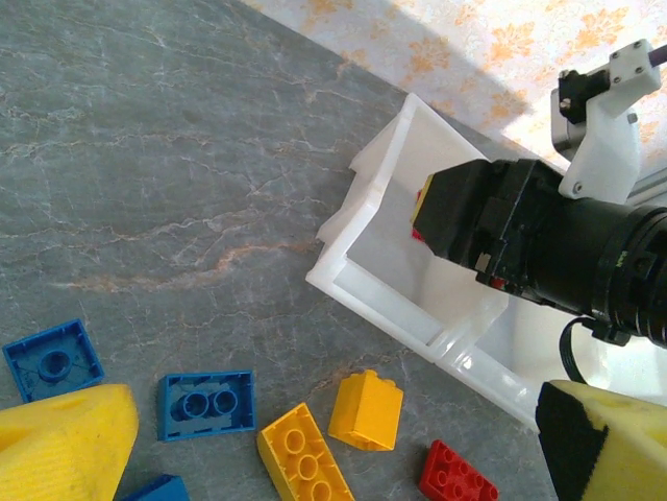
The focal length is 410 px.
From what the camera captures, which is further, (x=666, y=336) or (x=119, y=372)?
(x=119, y=372)

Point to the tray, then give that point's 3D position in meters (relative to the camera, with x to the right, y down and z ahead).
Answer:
(375, 303), at (0.033, 0.036, 0.287)

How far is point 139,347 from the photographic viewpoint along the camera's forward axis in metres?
0.23

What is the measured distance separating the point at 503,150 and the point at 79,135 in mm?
528

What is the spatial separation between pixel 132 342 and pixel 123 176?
10.8cm

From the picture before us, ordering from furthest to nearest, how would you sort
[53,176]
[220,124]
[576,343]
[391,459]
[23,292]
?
[576,343]
[220,124]
[391,459]
[53,176]
[23,292]

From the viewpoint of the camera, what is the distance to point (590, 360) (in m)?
0.33

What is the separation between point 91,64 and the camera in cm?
28.5

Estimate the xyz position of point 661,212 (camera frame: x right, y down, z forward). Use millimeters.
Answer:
(147, -17, 180)

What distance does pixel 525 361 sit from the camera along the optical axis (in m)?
0.38

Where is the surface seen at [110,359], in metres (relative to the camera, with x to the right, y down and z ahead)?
(-0.118, 0.059, 0.221)

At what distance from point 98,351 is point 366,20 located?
0.42 metres

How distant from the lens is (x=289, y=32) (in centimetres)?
41.9

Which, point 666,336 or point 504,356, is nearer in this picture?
point 666,336

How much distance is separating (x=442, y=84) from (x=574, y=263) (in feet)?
1.31

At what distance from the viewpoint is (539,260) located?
20.6cm

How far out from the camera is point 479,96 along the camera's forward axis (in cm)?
54.0

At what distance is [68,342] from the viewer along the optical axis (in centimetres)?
20.0
